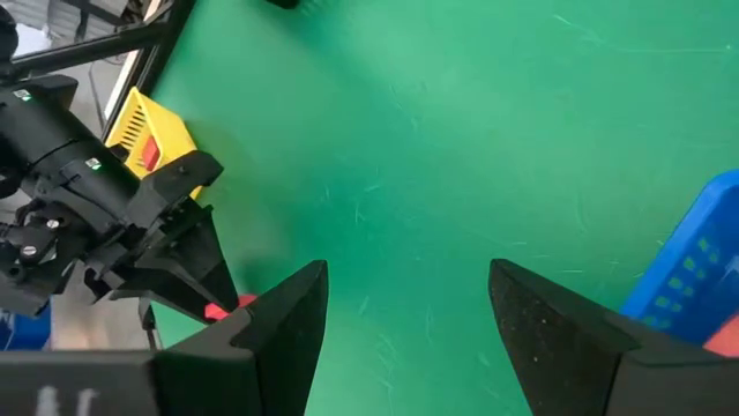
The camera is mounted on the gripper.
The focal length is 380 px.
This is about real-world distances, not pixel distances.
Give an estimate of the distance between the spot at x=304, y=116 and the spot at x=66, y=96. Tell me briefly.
Around 0.176 m.

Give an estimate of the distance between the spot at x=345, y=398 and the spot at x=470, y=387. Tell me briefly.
Around 0.086 m.

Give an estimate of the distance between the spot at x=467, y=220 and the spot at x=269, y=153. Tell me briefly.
Around 0.194 m.

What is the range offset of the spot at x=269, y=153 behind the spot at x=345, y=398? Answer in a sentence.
The spot at x=269, y=153 is farther by 0.091 m.

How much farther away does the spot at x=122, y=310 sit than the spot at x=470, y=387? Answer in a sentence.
The spot at x=122, y=310 is farther by 0.293 m.

